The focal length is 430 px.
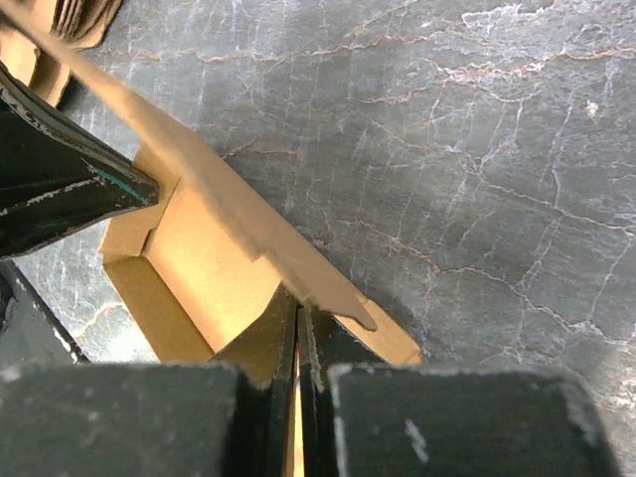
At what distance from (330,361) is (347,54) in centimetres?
15.3

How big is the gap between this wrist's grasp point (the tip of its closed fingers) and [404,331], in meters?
0.046

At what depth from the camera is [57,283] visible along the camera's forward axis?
0.300 m

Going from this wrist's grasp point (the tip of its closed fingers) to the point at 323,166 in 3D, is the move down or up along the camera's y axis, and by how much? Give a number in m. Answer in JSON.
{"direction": "up", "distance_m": 0.049}

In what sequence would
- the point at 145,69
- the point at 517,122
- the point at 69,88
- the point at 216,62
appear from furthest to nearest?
the point at 69,88
the point at 145,69
the point at 216,62
the point at 517,122

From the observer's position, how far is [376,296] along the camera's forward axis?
171mm

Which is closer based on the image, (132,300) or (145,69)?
(132,300)

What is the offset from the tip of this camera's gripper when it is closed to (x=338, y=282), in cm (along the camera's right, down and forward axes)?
(1.5, -0.1, 1.2)

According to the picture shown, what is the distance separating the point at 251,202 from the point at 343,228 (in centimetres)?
4.3

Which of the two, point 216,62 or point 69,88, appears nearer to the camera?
point 216,62

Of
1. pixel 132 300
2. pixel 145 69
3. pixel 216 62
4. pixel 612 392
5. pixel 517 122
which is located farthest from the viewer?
pixel 145 69

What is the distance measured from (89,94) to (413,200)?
0.260 metres

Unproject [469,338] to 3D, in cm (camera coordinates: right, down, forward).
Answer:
(5.3, 3.5, 15.1)

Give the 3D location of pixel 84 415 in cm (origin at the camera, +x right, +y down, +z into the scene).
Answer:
(-1.7, 1.3, 3.1)

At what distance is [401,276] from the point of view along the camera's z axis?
0.167m

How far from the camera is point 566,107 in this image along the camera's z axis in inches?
5.66

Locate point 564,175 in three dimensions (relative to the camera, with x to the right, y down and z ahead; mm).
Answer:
(80, -20, 142)

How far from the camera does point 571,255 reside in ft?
0.454

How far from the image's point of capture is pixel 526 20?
153 mm

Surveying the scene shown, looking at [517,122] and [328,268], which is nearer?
[517,122]

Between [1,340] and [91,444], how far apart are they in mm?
388

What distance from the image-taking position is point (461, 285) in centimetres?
15.5

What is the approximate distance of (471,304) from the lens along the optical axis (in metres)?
0.152

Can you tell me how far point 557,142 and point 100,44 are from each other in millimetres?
306

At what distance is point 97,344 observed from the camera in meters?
0.265

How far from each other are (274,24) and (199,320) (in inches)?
6.07

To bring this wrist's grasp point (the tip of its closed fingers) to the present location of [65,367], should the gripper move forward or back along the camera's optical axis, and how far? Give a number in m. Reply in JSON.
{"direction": "back", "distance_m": 0.116}
